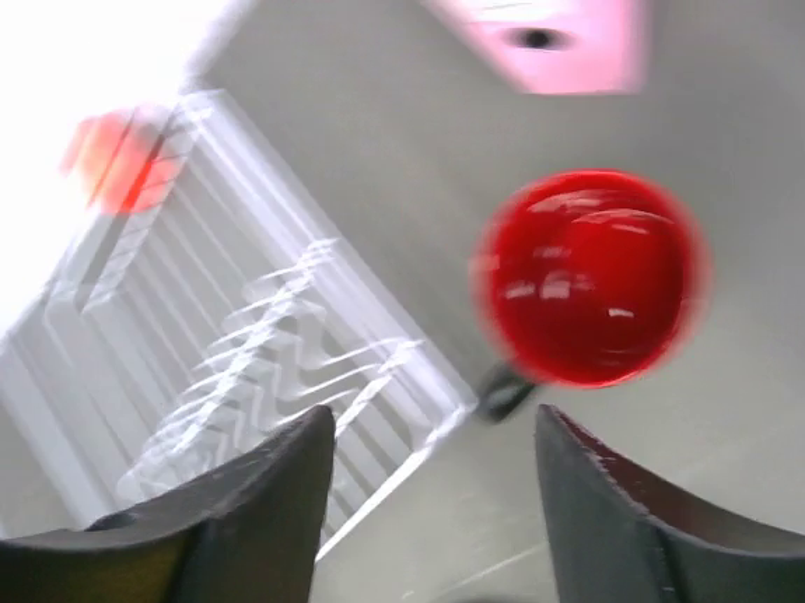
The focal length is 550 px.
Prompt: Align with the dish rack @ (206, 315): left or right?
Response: left

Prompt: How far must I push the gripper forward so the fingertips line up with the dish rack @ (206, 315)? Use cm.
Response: 27.7

